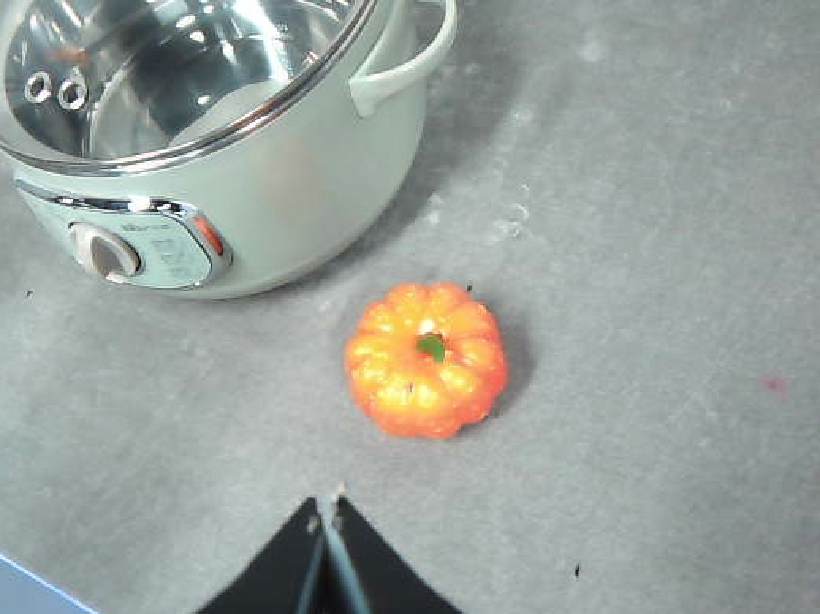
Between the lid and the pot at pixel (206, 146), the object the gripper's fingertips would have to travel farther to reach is the lid.
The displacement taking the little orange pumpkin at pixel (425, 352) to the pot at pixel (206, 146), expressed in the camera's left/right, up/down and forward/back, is 4.0 inches left, 3.6 inches up and 1.0 inches back.
